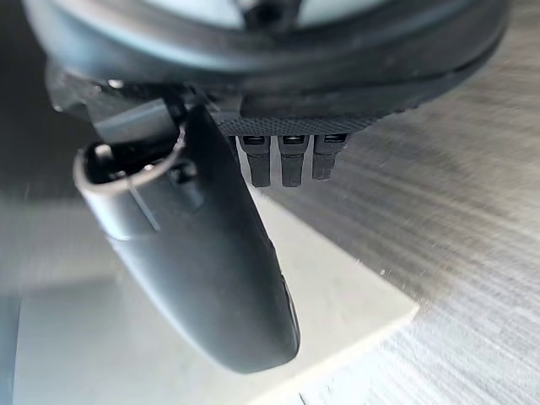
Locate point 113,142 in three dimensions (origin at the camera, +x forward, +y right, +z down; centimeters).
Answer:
(5.0, -3.1, -1.3)

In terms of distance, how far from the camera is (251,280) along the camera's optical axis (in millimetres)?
61

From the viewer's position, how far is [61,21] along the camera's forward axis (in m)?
0.044

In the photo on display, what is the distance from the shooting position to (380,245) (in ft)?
2.342

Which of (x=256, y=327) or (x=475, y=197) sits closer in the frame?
(x=256, y=327)

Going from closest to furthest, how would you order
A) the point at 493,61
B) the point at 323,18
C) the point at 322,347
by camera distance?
the point at 323,18, the point at 322,347, the point at 493,61

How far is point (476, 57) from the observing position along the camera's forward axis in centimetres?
6.4

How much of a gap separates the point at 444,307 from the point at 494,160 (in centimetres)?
34.5

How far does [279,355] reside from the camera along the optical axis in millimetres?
73

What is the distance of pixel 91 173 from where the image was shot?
0.047 metres

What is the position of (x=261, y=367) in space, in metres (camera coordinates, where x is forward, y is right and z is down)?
(0.072, -0.003, 0.046)

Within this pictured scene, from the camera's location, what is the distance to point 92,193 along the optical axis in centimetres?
4.3

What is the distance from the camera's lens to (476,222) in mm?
545

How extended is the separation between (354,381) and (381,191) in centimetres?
59.4

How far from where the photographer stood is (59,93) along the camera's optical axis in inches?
1.94

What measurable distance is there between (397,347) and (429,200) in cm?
40.2

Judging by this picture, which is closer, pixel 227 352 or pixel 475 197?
pixel 227 352

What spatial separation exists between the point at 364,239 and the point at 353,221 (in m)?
0.063

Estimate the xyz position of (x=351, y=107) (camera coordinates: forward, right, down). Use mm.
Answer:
(62, 19, -24)

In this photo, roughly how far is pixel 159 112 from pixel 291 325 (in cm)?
6.6

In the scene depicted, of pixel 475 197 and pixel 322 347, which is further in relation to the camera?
pixel 475 197

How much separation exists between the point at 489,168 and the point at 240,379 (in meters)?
0.615

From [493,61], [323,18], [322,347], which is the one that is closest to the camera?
[323,18]
